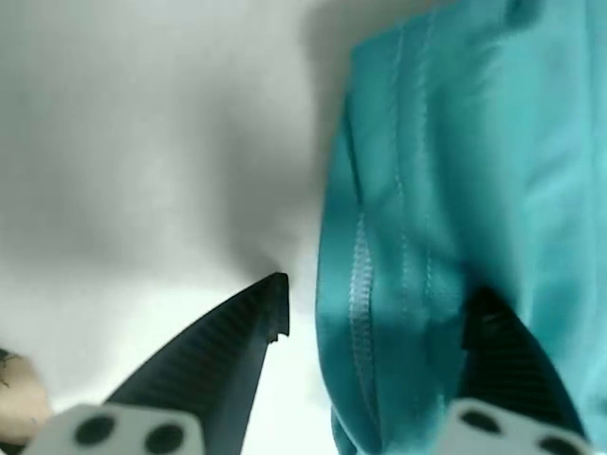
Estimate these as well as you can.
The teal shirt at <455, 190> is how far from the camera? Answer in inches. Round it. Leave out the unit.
5
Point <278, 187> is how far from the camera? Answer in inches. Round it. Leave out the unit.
5
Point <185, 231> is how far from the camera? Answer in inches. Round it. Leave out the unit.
5
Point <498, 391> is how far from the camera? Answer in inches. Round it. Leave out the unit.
3
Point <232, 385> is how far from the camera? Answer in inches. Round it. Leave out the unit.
3
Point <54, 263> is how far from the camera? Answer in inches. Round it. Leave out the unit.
5
